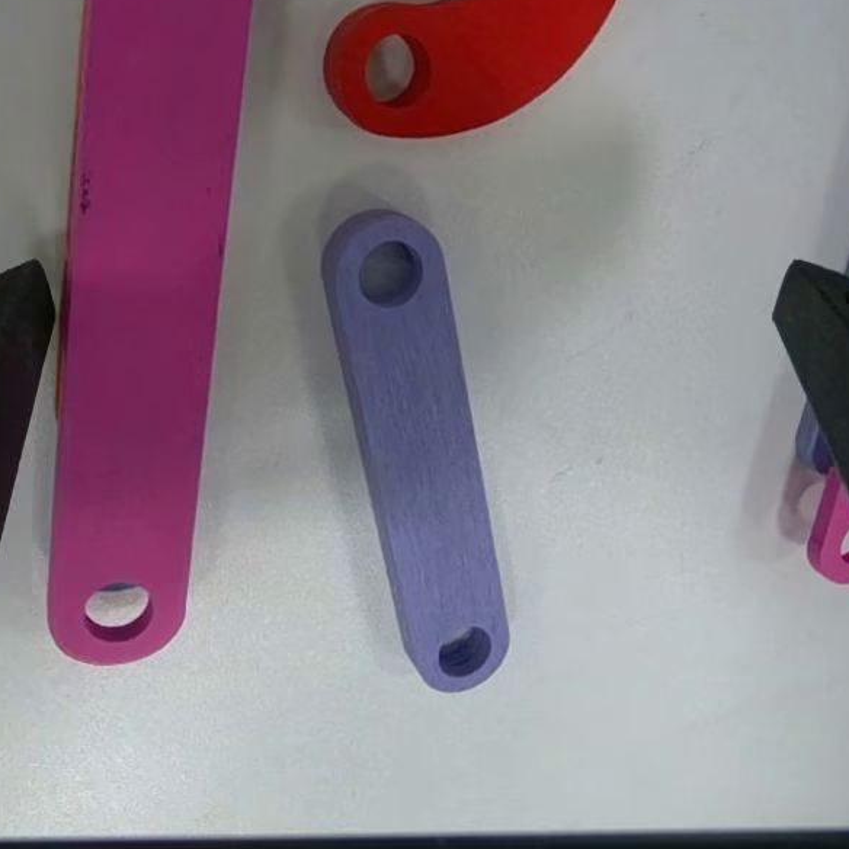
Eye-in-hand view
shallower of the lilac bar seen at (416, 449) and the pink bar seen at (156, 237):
the pink bar
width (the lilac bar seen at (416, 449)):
0.02 meters
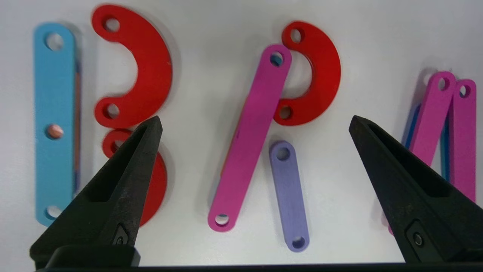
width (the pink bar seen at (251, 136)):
0.02 meters
